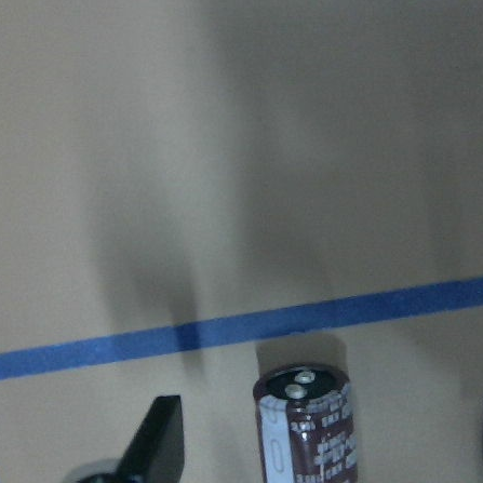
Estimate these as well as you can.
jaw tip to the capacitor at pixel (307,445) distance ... 2.0 centimetres
